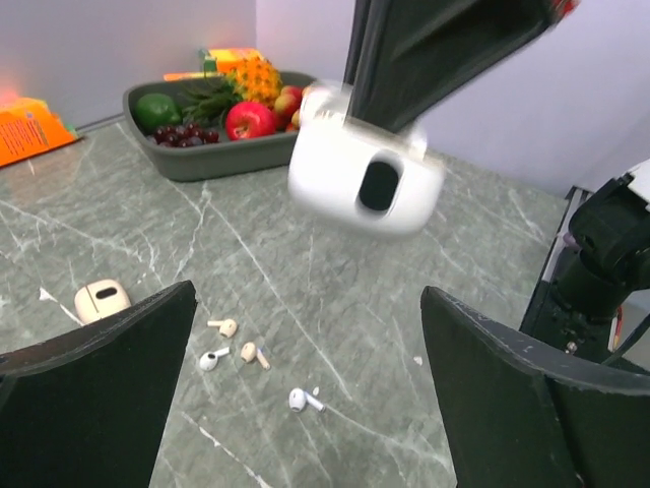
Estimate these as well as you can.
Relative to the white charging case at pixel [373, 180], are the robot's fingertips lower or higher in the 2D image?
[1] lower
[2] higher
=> 1
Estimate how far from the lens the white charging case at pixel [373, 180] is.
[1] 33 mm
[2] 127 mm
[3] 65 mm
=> 2
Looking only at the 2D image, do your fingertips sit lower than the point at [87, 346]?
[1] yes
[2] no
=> 2
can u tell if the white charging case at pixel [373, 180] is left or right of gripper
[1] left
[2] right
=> 2
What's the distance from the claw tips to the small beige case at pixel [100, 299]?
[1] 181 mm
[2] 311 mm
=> 2
